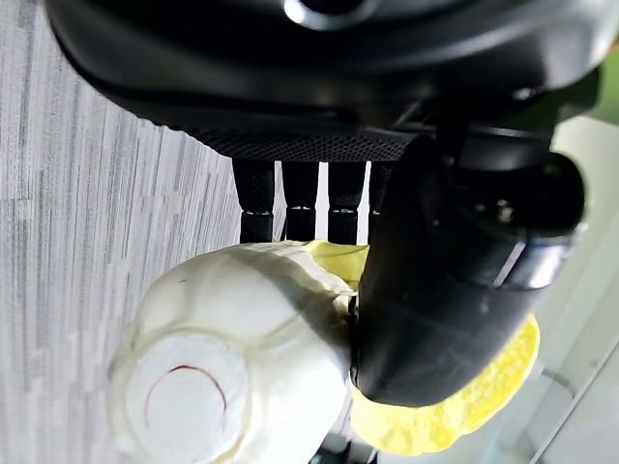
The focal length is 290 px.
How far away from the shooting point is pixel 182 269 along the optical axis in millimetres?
88

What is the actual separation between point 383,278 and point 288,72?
4.5cm

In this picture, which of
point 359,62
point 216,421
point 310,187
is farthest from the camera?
point 310,187

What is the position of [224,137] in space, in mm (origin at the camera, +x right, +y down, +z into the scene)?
(-28, -30, 82)

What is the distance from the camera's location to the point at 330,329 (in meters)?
0.083

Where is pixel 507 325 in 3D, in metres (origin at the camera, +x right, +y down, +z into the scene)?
(0.036, 0.016, 0.059)

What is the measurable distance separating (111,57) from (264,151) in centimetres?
4.4

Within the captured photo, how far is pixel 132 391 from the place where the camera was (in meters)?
0.078

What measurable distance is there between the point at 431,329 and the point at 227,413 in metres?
0.053

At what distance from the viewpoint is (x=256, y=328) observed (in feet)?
0.258

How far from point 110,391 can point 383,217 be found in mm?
93

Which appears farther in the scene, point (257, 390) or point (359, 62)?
point (257, 390)

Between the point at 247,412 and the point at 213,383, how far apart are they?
1.1 centimetres

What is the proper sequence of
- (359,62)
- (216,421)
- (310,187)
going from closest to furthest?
(359,62) < (216,421) < (310,187)

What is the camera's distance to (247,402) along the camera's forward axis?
7.2 cm

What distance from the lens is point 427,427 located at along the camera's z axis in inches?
4.97

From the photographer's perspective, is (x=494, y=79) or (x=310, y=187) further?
(x=310, y=187)

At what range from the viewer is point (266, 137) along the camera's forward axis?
0.082m

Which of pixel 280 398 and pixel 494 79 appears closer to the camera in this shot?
pixel 494 79

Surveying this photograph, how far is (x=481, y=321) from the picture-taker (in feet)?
0.191

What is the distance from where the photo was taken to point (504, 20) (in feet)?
0.135

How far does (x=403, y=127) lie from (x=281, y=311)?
0.055 meters

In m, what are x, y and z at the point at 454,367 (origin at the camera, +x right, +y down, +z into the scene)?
(0.029, 0.028, 0.066)
